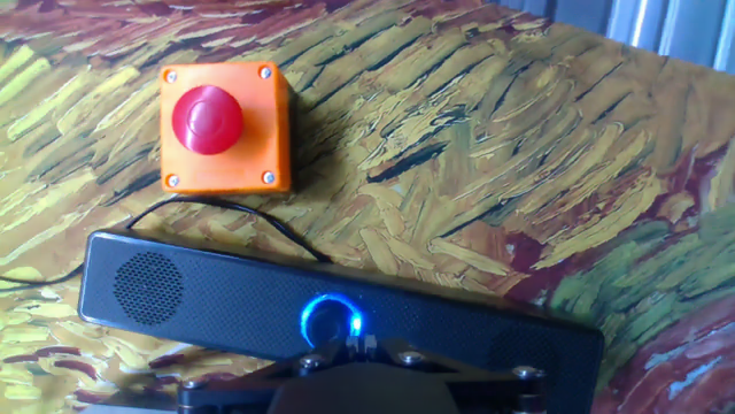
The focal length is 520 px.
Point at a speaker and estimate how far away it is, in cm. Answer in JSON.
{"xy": [204, 293], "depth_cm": 32.1}
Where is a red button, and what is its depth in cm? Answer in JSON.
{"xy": [208, 110], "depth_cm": 29.1}
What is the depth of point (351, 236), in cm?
37.1
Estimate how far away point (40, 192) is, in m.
0.38
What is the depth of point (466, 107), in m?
0.37
